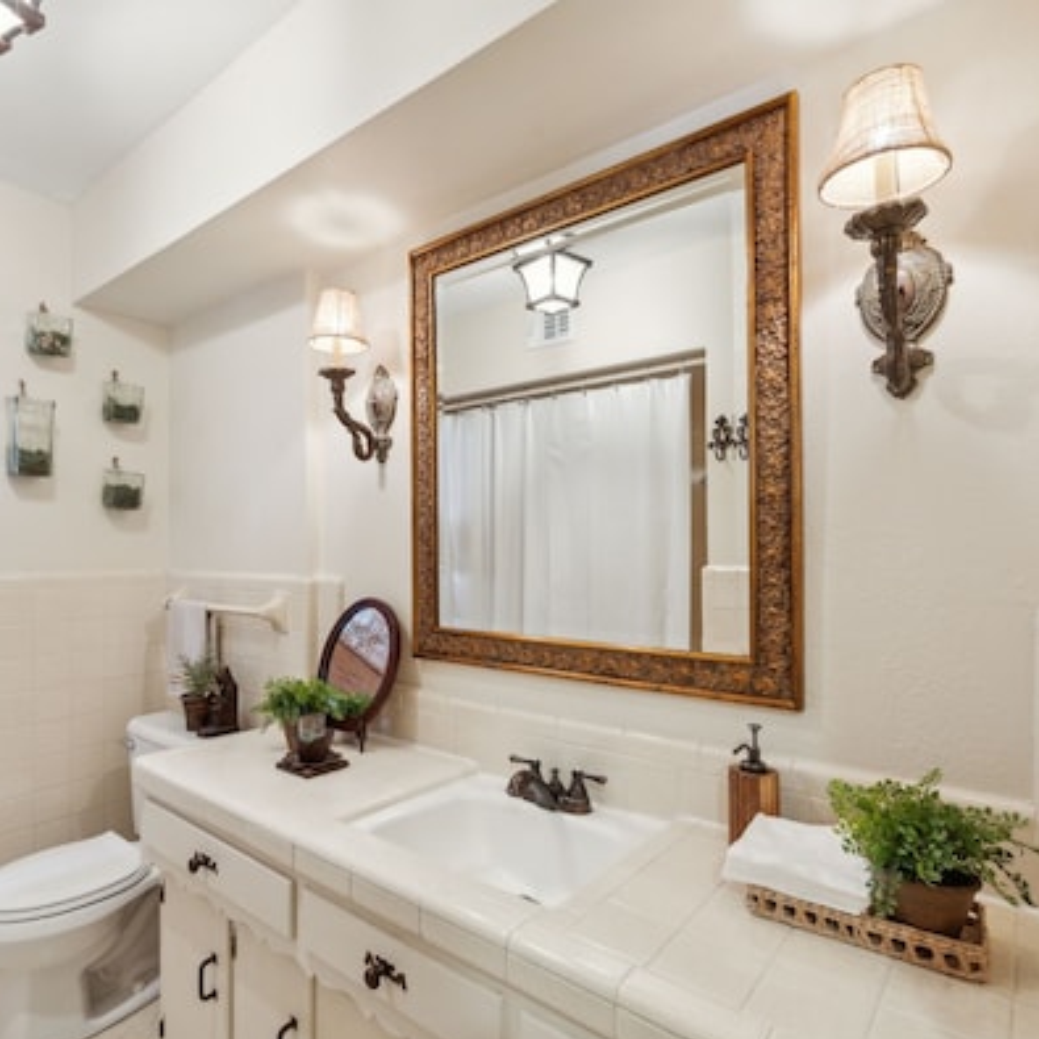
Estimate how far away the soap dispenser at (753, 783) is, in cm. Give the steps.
Edge pixels: (759, 723), (730, 843)
True size ≈ 21.4 cm
Size in the image = √((759 − 730)² + (843 − 723)²) = 123 px
Focal length ≈ 650 px
Distance from the camera = focal length × true size ÷ size in the image = 650 × 21.4 ÷ 123 = 113.1 cm
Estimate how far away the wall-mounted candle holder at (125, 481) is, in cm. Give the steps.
Edge pixels: (116, 457), (116, 511)
True size ≈ 19.9 cm
Size in the image = 511 − 457 = 54 px
Distance from the camera = focal length × true size ÷ size in the image = 650 × 19.9 ÷ 54 = 239.5 cm
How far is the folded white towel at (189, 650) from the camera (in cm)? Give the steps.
Edge pixels: (182, 597), (180, 694)
True size ≈ 34.0 cm
Size in the image = √((182 − 180)² + (694 − 597)²) = 97 px
Distance from the camera = focal length × true size ÷ size in the image = 650 × 34.0 ÷ 97 = 227.8 cm
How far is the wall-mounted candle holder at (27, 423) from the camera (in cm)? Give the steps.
Edge pixels: (22, 380), (20, 477)
True size ≈ 31.9 cm
Size in the image = √((22 − 20)² + (477 − 380)²) = 97 px
Distance from the camera = focal length × true size ÷ size in the image = 650 × 31.9 ÷ 97 = 213.8 cm
